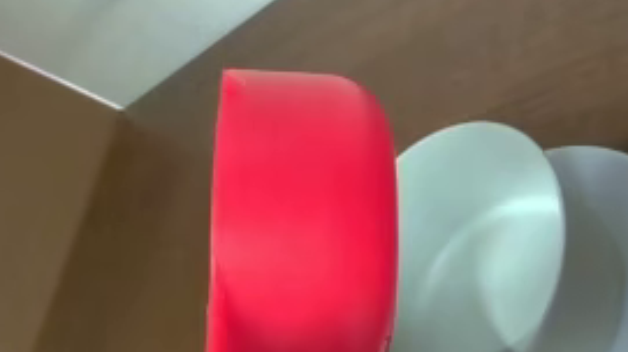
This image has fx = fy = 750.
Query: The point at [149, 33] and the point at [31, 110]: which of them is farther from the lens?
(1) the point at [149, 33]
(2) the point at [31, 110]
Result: (2)
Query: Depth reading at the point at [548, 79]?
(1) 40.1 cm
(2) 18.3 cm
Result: (1)
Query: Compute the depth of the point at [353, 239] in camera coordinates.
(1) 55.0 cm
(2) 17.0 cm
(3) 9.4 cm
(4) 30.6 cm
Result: (3)
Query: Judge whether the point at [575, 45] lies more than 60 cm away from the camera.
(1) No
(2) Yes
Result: (1)
